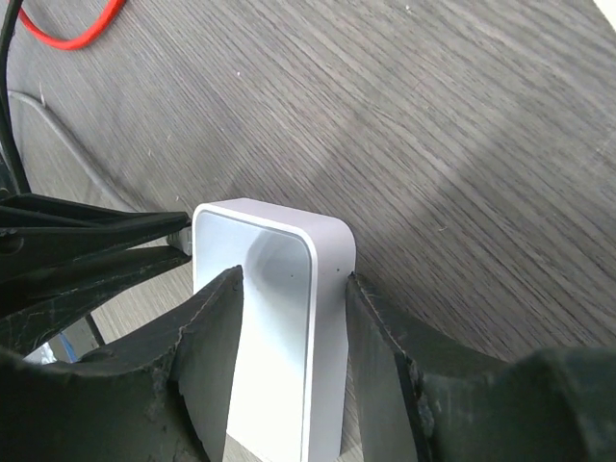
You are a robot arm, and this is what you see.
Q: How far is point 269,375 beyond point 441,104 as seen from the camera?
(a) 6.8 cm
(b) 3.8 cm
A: b
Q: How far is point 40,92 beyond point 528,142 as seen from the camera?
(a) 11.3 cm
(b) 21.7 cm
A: b
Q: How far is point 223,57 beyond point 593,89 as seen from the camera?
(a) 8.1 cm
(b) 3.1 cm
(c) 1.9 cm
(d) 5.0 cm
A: a
